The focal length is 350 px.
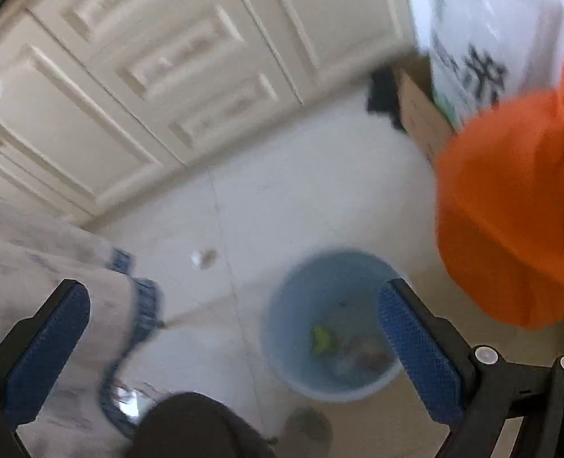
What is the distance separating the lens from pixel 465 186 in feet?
1.368

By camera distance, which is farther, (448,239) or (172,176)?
(172,176)

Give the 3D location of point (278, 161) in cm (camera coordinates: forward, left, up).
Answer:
(104.4, 1.1, 20.6)

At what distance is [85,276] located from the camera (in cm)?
31.5

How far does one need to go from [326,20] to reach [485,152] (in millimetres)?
592

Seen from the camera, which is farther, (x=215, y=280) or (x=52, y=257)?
(x=215, y=280)

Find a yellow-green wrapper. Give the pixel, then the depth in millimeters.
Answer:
(321, 338), 718 millimeters

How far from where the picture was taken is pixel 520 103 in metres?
0.360

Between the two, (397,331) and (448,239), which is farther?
(448,239)

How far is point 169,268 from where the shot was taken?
3.327ft

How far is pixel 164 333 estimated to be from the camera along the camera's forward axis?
0.920 m

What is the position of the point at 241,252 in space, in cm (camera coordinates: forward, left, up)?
(95.1, 11.0, -6.4)

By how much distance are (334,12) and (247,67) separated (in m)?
0.275

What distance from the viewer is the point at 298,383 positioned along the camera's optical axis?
0.488 meters

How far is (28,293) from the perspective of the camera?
0.815 ft

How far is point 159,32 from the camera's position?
0.666 m

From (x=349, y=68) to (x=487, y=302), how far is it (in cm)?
74.8

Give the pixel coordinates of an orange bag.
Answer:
(542, 200)

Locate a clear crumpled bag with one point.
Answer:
(362, 355)

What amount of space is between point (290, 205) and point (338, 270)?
1.225 feet
